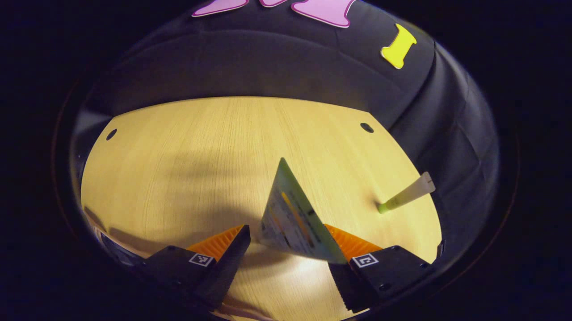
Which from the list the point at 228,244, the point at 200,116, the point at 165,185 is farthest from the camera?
the point at 200,116

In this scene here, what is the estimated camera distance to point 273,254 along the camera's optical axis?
167mm

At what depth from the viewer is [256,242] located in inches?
6.88

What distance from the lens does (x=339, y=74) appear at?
32.8 centimetres

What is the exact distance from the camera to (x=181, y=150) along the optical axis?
9.46 inches

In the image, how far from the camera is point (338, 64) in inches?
11.47

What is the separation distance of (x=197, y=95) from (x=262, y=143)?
10.96 inches

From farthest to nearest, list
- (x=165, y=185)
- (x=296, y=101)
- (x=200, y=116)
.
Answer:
(x=296, y=101)
(x=200, y=116)
(x=165, y=185)

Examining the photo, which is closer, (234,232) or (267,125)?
(234,232)

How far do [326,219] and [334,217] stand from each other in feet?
0.047

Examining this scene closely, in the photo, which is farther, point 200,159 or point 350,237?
point 200,159

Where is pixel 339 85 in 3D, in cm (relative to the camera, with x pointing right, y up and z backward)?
(17.2, 28.1, -37.1)

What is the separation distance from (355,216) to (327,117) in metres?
0.324

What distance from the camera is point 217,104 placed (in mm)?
331

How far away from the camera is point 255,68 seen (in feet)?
0.932

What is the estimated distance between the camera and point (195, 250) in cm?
7.4

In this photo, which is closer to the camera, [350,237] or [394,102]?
[350,237]

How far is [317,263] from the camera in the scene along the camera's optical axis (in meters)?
0.168

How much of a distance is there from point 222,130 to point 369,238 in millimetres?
389

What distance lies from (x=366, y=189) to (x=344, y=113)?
32.1 centimetres

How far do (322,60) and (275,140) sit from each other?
28.5cm

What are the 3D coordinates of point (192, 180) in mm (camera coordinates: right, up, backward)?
(-165, -35, -211)

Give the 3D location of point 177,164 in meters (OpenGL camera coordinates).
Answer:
(-0.213, -0.003, -0.222)
